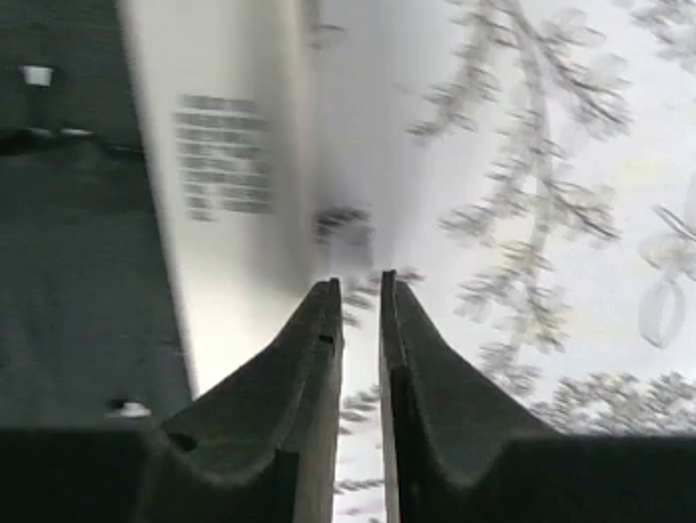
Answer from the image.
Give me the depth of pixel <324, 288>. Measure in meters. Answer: The depth is 0.15m.
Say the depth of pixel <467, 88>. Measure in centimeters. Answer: Pixel <467, 88> sits about 13cm away.
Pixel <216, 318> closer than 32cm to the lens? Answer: Yes
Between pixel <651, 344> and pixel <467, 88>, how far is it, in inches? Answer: roughly 3in
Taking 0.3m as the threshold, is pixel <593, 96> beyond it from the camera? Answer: No
